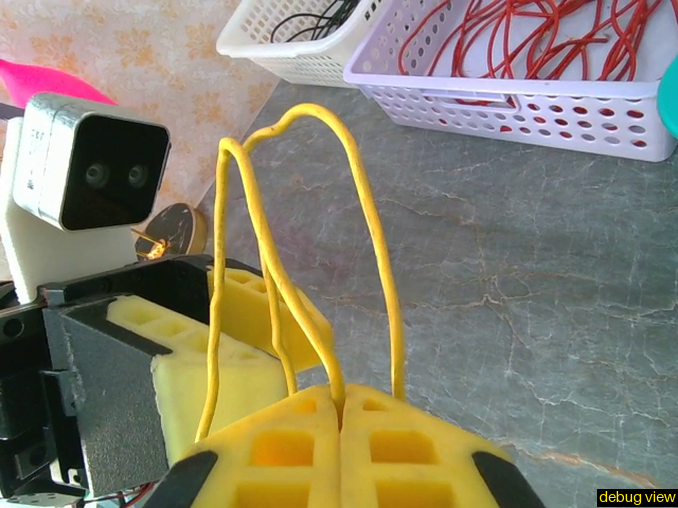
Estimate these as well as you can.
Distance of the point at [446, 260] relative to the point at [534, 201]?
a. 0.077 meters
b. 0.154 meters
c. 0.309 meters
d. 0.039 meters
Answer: a
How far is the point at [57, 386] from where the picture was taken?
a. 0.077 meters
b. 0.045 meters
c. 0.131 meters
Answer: c
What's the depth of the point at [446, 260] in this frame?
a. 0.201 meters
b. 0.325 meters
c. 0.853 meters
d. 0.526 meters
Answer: b
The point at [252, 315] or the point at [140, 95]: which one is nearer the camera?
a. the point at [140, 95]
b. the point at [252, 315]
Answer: b
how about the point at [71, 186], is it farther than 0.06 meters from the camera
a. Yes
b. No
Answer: a
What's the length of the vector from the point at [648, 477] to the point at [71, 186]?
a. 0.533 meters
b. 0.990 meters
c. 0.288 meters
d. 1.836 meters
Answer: c
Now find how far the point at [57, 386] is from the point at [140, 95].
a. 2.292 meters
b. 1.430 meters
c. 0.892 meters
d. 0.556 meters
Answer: d
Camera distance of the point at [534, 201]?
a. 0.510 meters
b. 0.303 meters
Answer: b
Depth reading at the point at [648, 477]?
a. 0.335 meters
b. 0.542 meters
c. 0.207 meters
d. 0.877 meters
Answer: c
